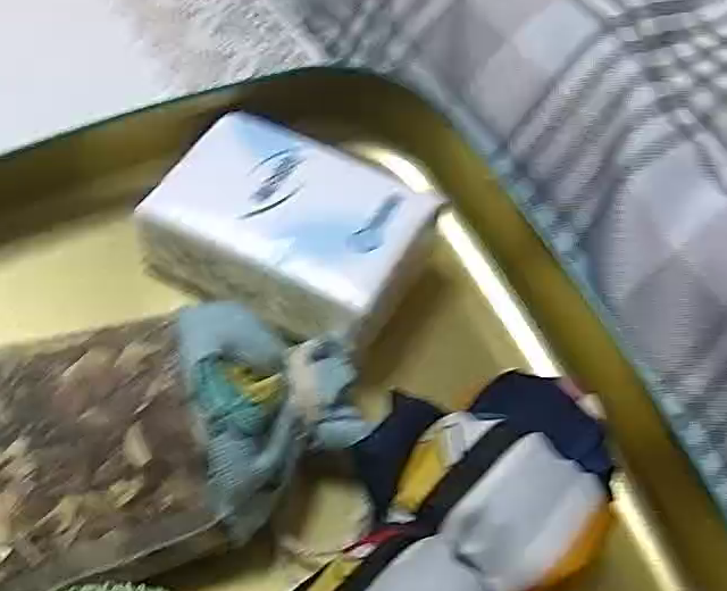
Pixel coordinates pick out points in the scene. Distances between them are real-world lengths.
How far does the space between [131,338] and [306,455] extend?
5.7 cm

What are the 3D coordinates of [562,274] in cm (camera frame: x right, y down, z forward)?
(5.6, -0.7, 23.5)

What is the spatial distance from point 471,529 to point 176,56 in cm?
23.3

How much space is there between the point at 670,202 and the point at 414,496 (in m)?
0.12

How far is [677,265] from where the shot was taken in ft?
0.75

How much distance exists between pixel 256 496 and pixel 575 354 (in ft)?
0.34

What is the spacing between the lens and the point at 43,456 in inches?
6.86

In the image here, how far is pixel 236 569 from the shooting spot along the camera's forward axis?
0.20m

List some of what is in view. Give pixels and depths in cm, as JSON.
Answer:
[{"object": "knotted cloth", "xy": [461, 549], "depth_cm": 17.4}, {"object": "tissue pack", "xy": [291, 231], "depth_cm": 22.4}, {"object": "sachet", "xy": [64, 458], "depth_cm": 17.4}, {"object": "tin tray", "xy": [537, 271], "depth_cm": 24.4}]

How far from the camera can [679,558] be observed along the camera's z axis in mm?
214

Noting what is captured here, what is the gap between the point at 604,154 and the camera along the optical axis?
24.5cm

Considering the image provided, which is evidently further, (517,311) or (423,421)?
(517,311)

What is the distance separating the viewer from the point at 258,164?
23.8 centimetres

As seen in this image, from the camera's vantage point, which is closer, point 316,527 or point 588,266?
point 316,527

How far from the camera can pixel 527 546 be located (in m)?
0.17

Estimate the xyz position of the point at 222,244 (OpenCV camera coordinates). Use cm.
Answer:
(-3.7, -1.4, 22.2)

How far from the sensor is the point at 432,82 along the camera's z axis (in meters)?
0.29

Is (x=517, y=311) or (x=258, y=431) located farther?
(x=517, y=311)
